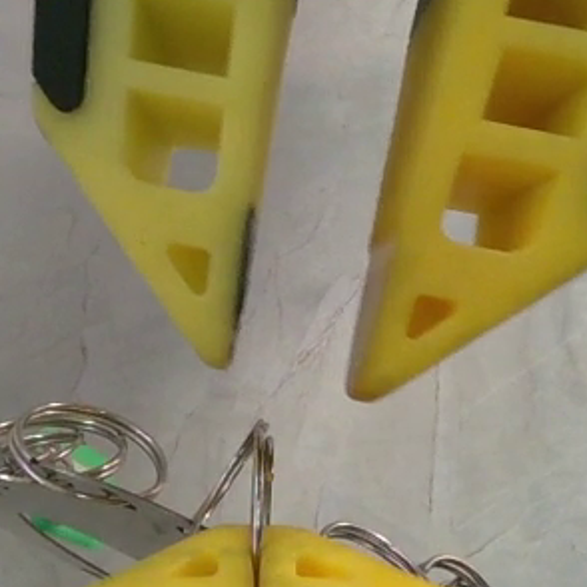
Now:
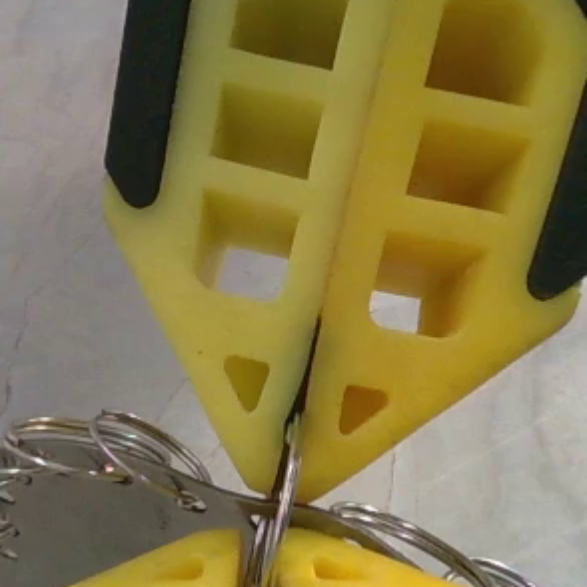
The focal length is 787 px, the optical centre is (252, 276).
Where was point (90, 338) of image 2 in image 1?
[150, 293]
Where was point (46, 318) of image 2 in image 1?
[107, 277]
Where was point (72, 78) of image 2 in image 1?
hidden
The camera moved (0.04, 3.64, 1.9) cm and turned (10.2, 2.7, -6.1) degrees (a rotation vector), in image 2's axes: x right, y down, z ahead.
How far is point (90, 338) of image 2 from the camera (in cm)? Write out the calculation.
Match in image 1: (150, 293)
Lens distortion: small
With the camera's turn undone = (150, 293) rotated by (-10.2, -2.7, 6.1) degrees = (101, 422)
Shift in y = 422 - 338 = 84 px
Pixels from centre = 422 - 276 = 146 px
Depth = (focal length * move down - pixels from centre * move ahead) / shift = (787 * 3.64 - 146 * 1.9) / 84 = (2864.68 - 277.4) / 84 = 2587.28 / 84 = 30.8 cm
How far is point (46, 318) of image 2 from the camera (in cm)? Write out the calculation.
Match in image 1: (107, 277)
Lens distortion: small
With the camera's turn undone = (107, 277) rotated by (-10.2, -2.7, 6.1) degrees = (59, 401)
Shift in y = 401 - 318 = 83 px
Pixels from centre = 401 - 276 = 125 px
Depth = (focal length * move down - pixels from centre * move ahead) / shift = (787 * 3.64 - 125 * 1.9) / 83 = (2864.68 - 237.5) / 83 = 2627.18 / 83 = 31.7 cm
